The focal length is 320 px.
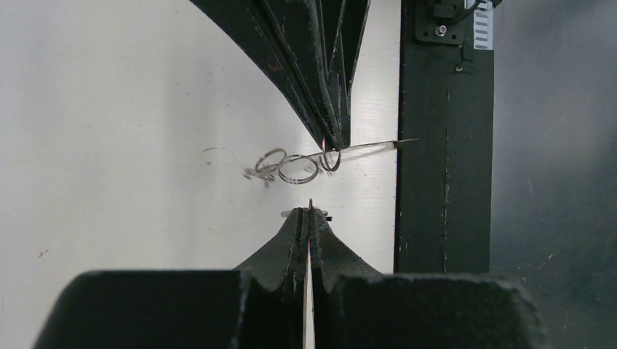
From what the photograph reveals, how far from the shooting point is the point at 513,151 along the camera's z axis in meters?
0.43

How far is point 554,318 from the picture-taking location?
43.9 centimetres

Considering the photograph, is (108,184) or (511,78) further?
(511,78)

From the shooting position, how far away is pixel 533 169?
43.5cm

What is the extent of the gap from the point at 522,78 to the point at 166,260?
0.52 metres

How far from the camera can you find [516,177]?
43.1 centimetres

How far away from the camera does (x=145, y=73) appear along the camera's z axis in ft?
1.21

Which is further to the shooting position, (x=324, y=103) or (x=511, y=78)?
(x=511, y=78)

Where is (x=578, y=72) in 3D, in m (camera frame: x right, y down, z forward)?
(0.379, -0.150, 0.446)

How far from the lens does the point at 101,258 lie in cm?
36.0

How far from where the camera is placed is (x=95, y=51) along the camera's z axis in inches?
14.18

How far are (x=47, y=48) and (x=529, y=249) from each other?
25.76 inches

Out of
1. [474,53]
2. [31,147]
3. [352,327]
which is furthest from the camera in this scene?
[474,53]

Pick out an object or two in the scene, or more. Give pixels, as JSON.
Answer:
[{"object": "key", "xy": [311, 206]}]

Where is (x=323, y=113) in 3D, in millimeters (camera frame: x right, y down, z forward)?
(5, -28, 139)

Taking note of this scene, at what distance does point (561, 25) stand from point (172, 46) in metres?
0.53

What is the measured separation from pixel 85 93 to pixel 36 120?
2.36 inches

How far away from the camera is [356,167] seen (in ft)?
1.31
